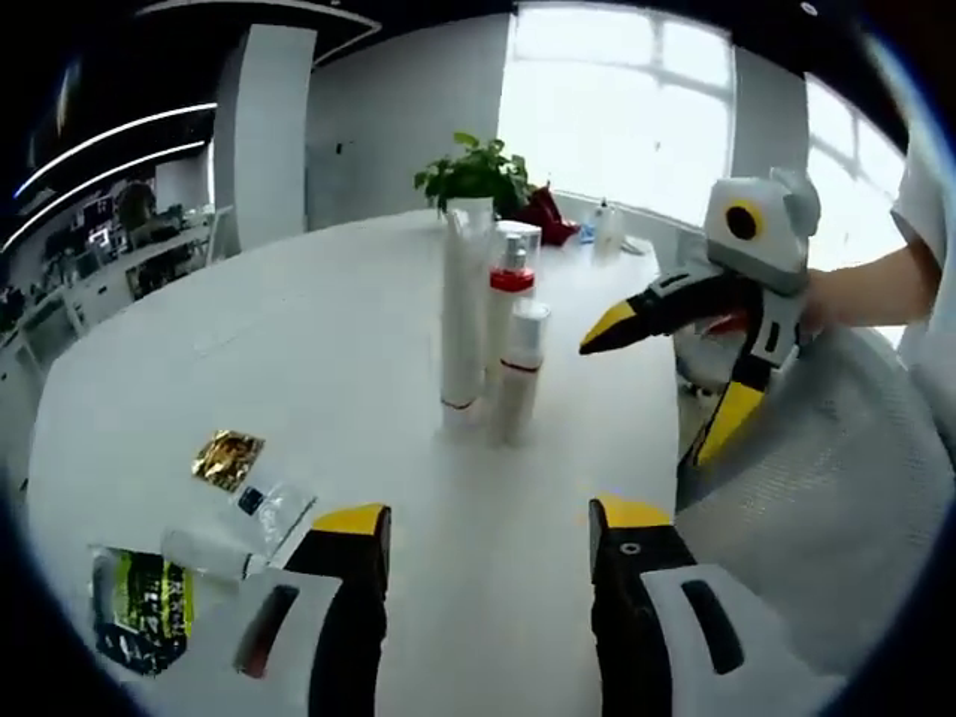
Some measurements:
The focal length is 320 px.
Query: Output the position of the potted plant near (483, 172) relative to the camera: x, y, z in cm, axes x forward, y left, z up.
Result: (82.0, 0.5, 54.9)
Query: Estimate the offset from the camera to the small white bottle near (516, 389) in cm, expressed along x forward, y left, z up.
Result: (23.0, -2.3, -2.2)
